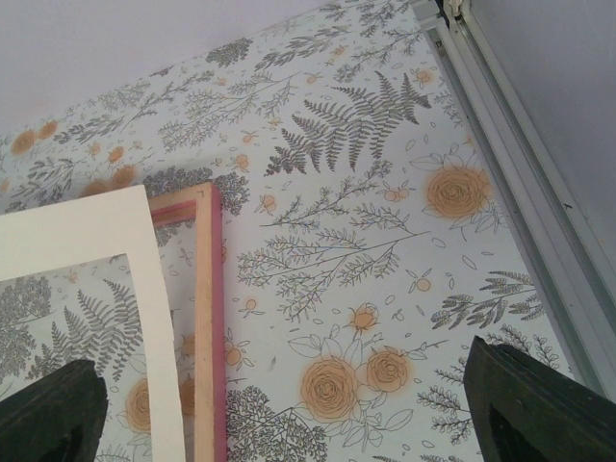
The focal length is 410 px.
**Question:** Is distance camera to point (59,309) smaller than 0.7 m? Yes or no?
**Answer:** yes

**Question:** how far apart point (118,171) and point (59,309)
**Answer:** Estimated: 156 mm.

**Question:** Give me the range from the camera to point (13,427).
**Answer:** It's 63 mm away.

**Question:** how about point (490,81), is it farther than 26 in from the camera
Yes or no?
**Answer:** no

